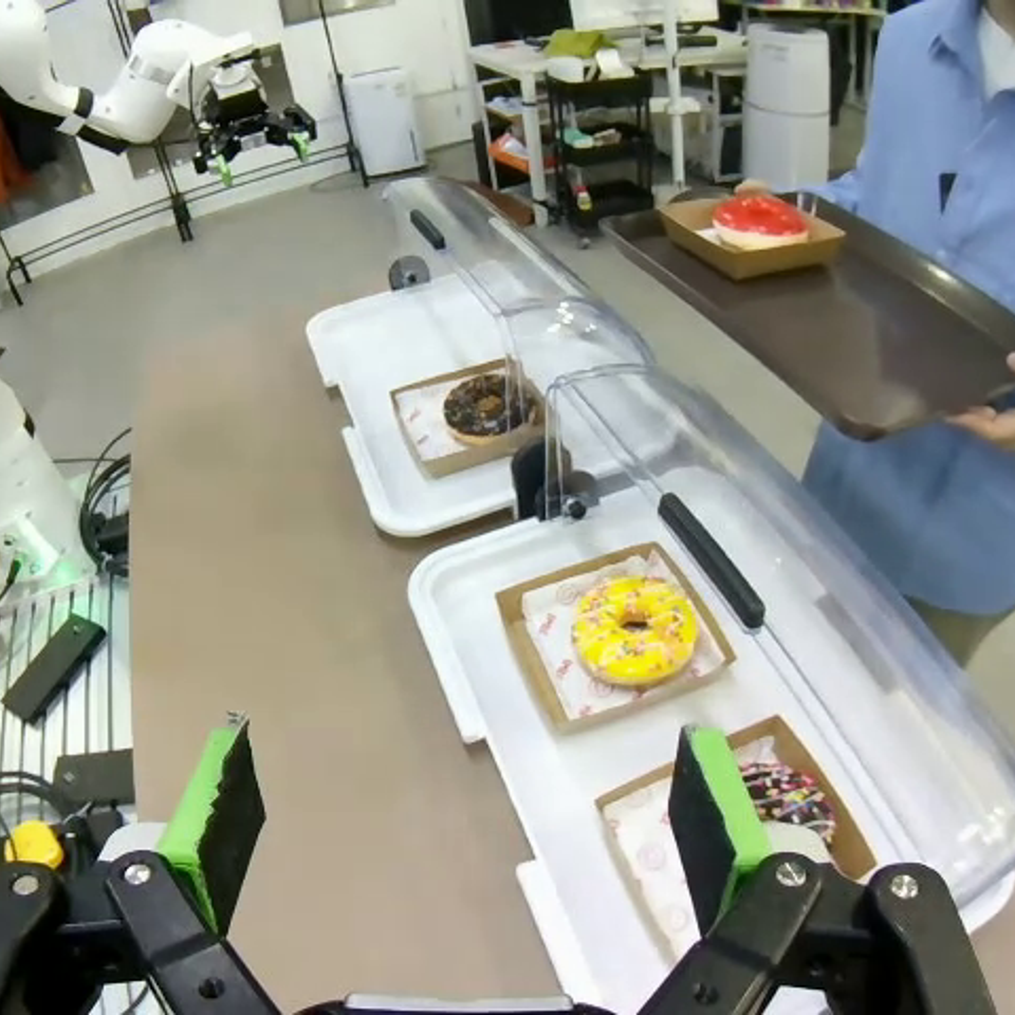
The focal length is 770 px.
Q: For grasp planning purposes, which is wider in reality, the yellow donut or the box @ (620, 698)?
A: The box
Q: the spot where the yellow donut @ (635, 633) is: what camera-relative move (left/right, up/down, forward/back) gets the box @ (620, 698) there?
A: 1.1 cm right, 4.7 cm up and 0.6 cm forward
